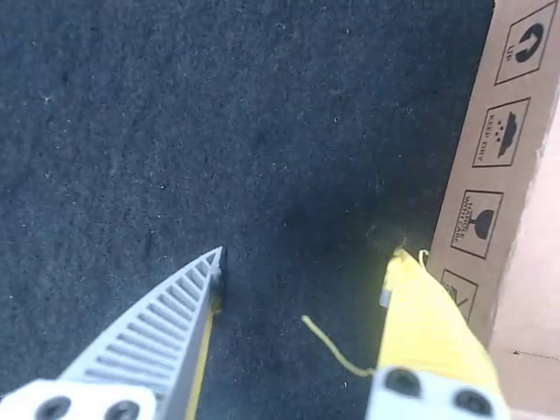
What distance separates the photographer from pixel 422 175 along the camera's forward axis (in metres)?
0.166

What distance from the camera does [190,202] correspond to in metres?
0.162

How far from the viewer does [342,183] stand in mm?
165

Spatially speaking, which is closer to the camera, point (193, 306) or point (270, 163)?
point (193, 306)

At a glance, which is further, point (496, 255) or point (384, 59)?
point (384, 59)

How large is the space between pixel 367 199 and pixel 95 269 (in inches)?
4.53

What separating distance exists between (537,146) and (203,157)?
0.372 ft

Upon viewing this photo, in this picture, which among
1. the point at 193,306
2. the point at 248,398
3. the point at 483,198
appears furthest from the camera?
the point at 248,398

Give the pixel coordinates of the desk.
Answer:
[175, 132]

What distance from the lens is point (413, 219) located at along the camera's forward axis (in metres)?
0.168

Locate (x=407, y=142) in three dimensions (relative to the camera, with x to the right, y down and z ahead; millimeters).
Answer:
(57, -26, 165)

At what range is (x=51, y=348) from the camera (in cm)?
16.4

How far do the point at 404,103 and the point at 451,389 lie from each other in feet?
0.388

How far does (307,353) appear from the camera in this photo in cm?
17.0

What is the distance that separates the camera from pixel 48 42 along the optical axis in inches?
6.07

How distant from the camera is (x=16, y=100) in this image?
0.155m

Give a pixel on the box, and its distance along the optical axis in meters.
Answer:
[503,175], 0.127 meters

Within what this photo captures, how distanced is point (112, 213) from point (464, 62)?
0.510 ft

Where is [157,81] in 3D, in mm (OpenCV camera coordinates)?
(-44, -48, 158)
